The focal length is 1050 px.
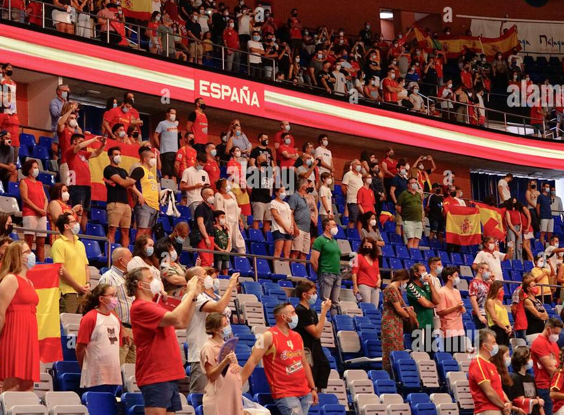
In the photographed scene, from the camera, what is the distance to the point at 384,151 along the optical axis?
73.4ft

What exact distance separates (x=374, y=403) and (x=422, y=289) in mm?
2372

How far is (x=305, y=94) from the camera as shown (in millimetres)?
19967

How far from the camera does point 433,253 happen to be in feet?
57.3

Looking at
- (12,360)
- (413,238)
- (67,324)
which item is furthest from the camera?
(413,238)

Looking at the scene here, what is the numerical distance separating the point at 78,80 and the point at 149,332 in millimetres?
10601

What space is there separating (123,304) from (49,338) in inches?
34.1

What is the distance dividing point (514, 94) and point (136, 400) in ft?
61.1

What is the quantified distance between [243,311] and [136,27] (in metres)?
8.23

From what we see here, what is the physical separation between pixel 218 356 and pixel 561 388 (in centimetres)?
367

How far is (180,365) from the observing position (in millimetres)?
7073

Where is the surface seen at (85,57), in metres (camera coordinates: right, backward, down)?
(-3.18, -16.91, -2.43)

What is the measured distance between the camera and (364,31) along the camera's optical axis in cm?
2325

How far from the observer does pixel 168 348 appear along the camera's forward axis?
7067mm

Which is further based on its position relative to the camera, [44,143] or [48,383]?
[44,143]

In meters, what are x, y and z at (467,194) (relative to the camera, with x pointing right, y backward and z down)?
(4.29, -24.42, -0.31)

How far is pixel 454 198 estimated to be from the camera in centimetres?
1857

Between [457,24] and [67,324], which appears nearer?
[67,324]

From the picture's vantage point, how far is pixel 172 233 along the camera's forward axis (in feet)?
36.0

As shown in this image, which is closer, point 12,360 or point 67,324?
point 12,360

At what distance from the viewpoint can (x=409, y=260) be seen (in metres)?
16.4

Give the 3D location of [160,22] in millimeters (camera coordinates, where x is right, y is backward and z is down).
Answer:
(-2112, -18242, -3217)

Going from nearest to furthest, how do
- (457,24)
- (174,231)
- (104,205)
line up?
1. (174,231)
2. (104,205)
3. (457,24)
